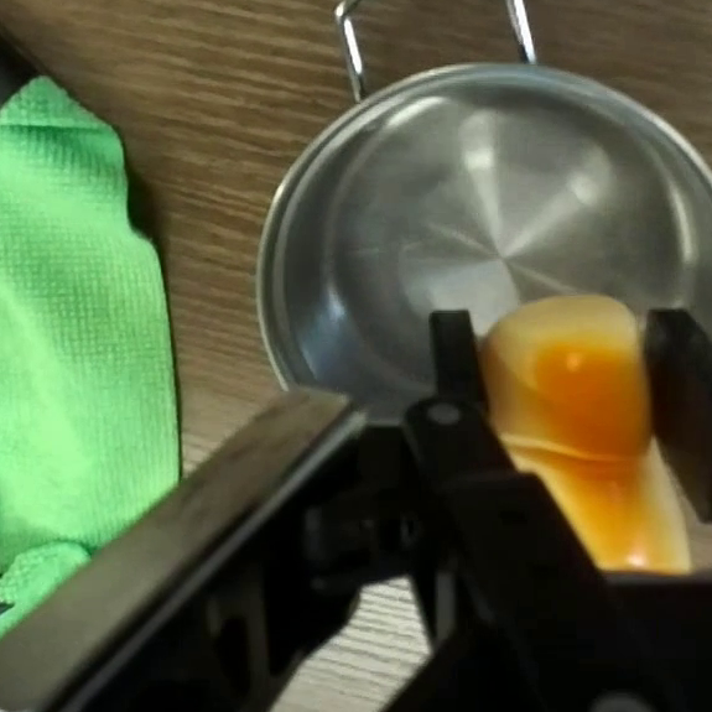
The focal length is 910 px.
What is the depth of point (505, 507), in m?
0.101
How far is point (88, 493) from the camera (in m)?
0.251
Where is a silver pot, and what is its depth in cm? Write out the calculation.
Location: (498, 190)
Edges: (280, 187), (676, 133)
Apparent span = sqrt((676 - 280)^2 + (187 - 133)^2) = 400 px
Actual span: about 8.4 cm
Depth = focal length * actual span / apparent span = 910 * 8.4 / 400 = 19.1 cm
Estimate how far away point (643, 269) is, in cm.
20.9
